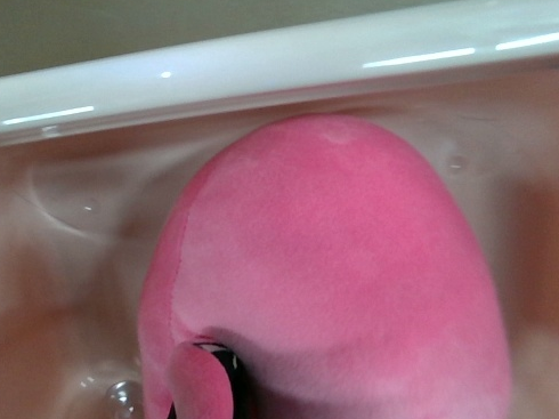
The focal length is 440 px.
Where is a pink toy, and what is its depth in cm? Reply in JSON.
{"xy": [318, 251], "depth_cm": 14.9}
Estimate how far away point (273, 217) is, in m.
0.154
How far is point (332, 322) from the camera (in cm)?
14.4
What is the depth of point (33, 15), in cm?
22.5
